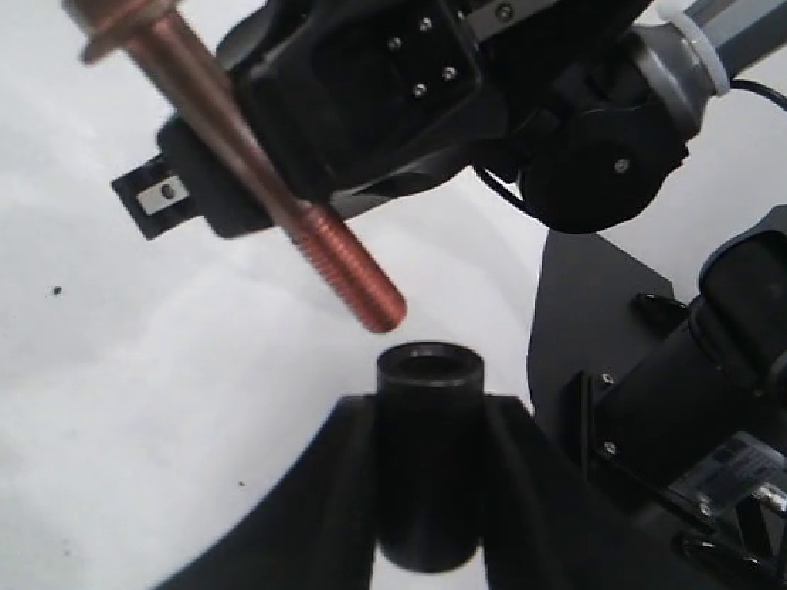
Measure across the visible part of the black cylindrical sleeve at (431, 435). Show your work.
Actual size ~ 3.5 cm
Edge pixels: (431, 342), (431, 573)
Size in the image = 573 - 342 = 231 px
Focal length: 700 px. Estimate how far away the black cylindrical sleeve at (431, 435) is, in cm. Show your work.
Distance from the camera = focal length * actual size / size in the image = 700 * 3.5 / 231 = 10.6 cm
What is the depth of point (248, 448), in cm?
29.9
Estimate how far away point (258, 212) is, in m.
0.139
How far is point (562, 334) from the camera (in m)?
0.526
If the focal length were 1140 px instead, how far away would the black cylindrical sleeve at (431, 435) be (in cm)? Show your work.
Distance from the camera = focal length * actual size / size in the image = 1140 * 3.5 / 231 = 17.3 cm
